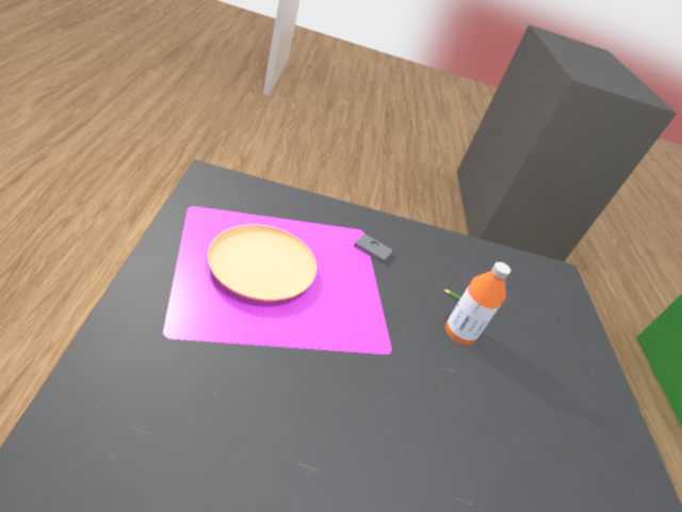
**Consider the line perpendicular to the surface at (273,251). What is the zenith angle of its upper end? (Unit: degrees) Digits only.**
1

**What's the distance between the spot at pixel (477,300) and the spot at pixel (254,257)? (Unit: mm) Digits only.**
457

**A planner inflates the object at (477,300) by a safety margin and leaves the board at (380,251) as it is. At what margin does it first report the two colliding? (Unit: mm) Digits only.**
196

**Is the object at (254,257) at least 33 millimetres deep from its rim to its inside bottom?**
no

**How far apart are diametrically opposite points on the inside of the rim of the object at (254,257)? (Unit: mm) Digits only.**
216

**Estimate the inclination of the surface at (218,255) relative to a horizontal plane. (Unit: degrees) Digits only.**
23

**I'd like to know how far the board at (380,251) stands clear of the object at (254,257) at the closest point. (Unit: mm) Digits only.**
131

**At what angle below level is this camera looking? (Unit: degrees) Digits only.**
39

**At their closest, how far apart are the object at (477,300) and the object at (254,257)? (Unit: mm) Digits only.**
291

